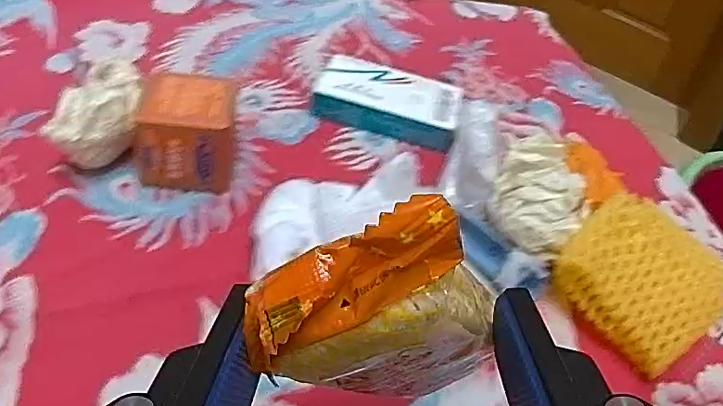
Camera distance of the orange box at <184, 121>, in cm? Around 26.4 centimetres
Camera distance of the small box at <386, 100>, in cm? Around 35.3 centimetres
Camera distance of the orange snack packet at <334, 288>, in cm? Around 10.1 centimetres
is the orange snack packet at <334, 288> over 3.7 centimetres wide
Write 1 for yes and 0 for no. 0
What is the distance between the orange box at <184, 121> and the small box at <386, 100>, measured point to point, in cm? Around 13.3 centimetres
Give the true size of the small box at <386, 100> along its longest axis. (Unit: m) Around 0.091 metres
